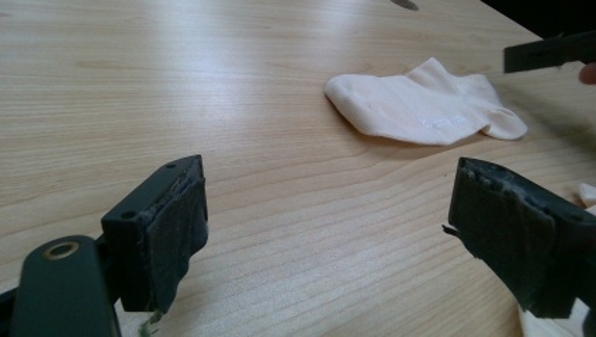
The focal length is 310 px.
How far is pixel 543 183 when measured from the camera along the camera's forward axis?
0.213 m

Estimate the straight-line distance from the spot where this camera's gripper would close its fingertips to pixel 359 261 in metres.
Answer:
0.042

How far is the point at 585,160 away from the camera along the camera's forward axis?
25.5cm

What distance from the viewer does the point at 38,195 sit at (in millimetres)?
113

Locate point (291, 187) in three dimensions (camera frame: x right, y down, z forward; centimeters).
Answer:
(-0.2, 1.0, 14.9)

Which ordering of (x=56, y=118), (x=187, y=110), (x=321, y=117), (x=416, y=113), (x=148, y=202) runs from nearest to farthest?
(x=148, y=202)
(x=56, y=118)
(x=187, y=110)
(x=321, y=117)
(x=416, y=113)

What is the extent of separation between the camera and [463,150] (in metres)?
0.214

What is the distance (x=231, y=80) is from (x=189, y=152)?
0.233 feet

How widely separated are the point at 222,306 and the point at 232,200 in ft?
0.150

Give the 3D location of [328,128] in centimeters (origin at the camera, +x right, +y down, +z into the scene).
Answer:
(2.0, -2.5, 19.0)

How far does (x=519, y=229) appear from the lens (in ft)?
0.236

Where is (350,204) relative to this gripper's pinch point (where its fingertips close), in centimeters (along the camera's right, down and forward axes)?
(1.6, 1.2, 4.0)

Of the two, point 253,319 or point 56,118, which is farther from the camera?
point 56,118

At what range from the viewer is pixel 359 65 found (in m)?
0.263

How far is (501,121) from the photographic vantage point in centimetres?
25.5

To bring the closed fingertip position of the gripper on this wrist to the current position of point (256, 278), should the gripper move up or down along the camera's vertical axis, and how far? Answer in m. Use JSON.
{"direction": "down", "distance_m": 0.035}

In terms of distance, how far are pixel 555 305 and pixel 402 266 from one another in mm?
72

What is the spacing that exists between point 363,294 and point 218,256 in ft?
0.194

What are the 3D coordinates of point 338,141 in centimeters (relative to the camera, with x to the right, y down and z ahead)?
(2.5, -1.6, 18.4)

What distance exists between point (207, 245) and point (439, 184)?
13.7 centimetres

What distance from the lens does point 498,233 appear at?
0.259ft

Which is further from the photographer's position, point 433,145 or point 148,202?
point 433,145

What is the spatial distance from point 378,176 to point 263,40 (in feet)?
0.499

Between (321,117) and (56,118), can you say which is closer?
(56,118)

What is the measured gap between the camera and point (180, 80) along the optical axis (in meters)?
0.183

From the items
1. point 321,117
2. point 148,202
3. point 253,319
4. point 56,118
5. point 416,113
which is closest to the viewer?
point 148,202

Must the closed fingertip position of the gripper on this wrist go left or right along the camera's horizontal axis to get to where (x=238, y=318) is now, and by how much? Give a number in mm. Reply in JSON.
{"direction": "left", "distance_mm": 31}
